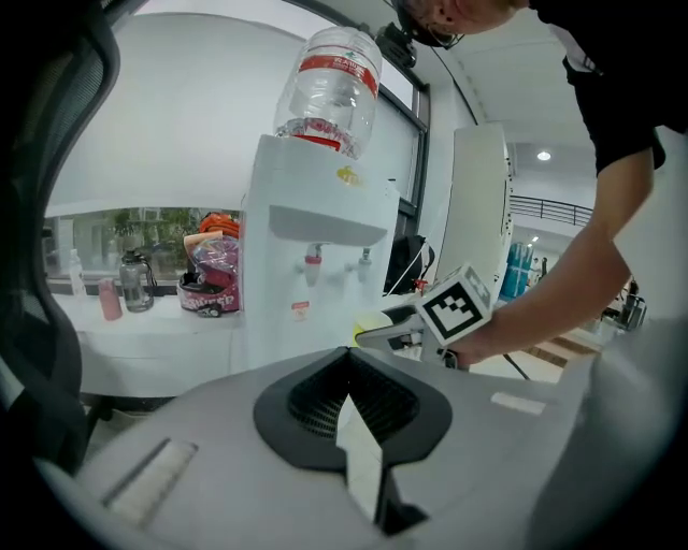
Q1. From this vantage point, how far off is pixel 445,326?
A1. 6.6 inches

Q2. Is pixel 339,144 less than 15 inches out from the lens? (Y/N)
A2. Y

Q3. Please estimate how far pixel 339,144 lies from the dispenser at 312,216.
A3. 6.6 inches

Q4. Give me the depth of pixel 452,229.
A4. 44.7 inches

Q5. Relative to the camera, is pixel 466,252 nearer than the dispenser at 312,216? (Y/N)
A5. N

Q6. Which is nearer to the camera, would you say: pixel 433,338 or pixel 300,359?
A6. Pixel 300,359

